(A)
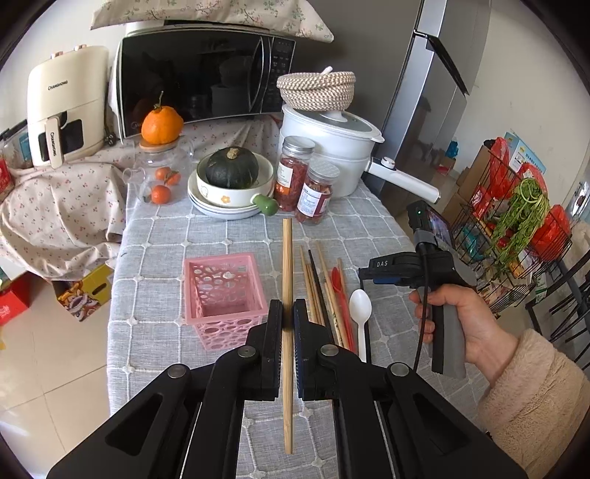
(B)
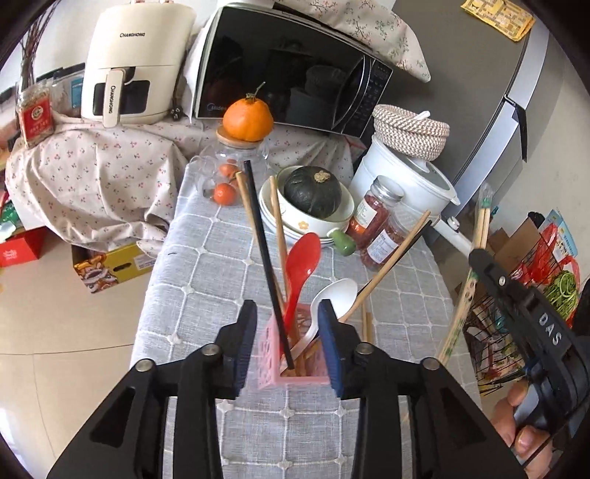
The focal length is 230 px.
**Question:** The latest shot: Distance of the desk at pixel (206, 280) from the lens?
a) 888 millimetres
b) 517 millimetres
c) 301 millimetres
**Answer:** c)

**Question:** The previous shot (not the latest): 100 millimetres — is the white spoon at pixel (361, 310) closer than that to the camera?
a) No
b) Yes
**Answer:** a)

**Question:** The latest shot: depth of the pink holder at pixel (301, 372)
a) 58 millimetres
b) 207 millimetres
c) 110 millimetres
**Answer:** b)

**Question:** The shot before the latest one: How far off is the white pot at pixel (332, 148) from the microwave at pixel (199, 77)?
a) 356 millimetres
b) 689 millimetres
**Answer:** a)

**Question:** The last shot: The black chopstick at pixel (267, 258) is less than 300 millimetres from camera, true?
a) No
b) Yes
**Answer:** b)

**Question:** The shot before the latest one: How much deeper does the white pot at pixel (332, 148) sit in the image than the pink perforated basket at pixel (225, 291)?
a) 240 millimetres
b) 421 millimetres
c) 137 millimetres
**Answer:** c)

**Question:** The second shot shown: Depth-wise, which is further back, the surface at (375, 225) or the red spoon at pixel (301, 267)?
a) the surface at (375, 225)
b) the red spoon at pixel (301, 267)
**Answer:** a)

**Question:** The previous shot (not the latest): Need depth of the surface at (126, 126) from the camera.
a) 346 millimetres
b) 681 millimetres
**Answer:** a)

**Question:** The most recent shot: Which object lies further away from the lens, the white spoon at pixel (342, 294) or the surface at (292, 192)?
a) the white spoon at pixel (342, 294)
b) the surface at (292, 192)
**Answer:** b)

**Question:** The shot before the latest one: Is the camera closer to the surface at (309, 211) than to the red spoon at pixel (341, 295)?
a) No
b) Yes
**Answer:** a)

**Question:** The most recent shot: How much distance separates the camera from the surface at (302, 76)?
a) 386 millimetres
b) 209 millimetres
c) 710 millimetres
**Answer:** a)

